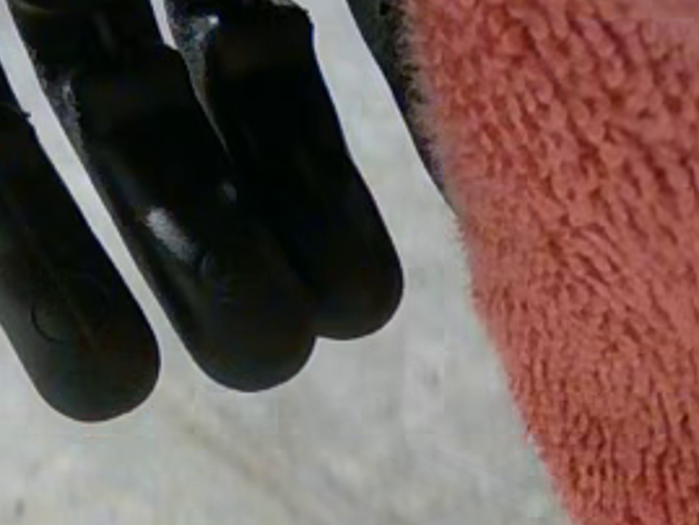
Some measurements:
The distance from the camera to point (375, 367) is 0.803 metres.
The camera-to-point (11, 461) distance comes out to 0.761 metres.
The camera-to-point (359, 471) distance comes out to 0.751 metres.
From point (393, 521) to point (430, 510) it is 0.028 metres.
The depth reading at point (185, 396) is 0.790 metres.
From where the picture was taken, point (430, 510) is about 0.732 metres away.
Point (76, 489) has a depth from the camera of 0.747 metres.
